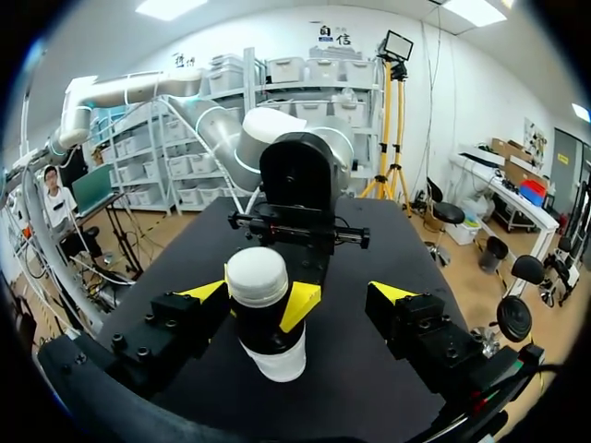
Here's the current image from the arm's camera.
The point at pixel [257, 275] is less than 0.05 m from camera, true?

no

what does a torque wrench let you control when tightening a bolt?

How much torque is applied

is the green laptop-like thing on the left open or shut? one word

Open

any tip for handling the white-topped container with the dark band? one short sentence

Grip it gently around the middle and keep it upright in case there's something inside.

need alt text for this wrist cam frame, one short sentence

A robot gripper with yellow-tipped fingers works over a dark table in a lab lined with storage shelves.

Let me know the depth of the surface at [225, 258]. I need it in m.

0.414

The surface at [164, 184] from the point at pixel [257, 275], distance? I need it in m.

2.667

